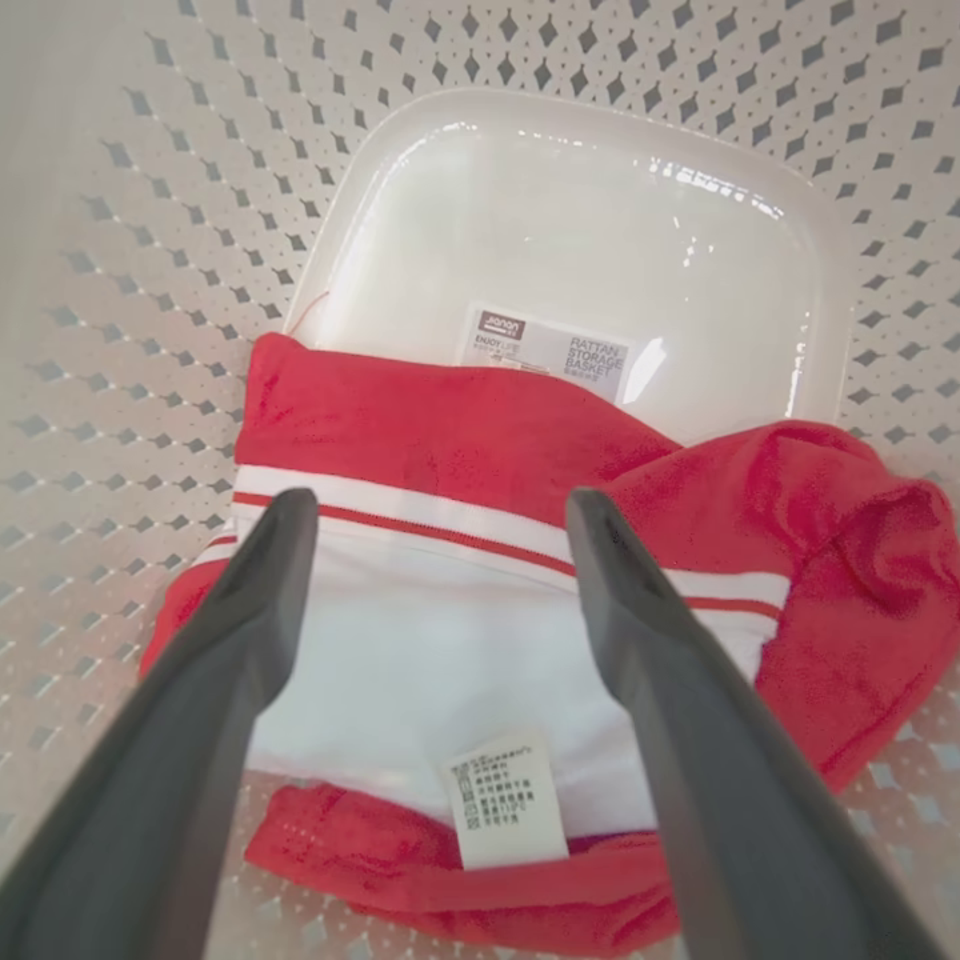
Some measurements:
width of the care tag seen at (504, 800):
26 mm
Distance (the red garment seen at (424, 640), the care tag seen at (504, 800)):
43 mm
